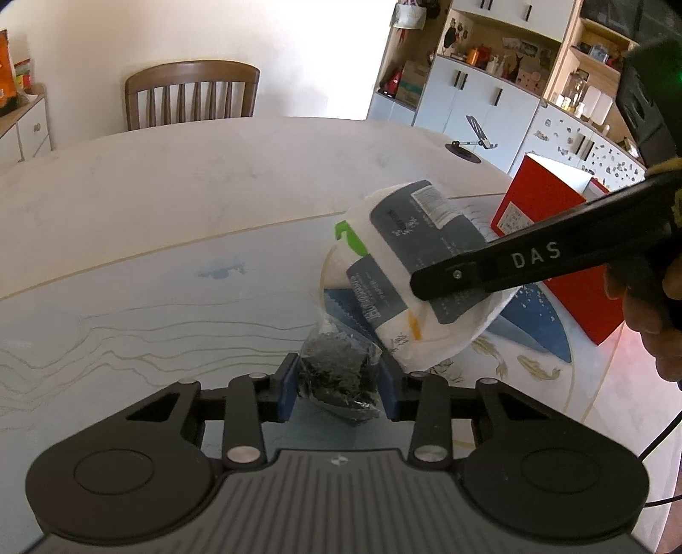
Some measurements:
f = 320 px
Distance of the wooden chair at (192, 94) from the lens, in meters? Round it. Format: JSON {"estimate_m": 0.86}
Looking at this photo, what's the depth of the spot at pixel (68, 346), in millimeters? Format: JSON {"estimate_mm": 146}
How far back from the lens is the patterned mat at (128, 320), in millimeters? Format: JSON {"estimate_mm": 174}
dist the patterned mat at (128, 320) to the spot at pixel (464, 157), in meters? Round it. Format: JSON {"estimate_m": 0.62}
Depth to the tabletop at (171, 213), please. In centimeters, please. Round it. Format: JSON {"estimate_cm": 26}
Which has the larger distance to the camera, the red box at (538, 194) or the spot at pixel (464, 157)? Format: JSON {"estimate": "spot at pixel (464, 157)"}
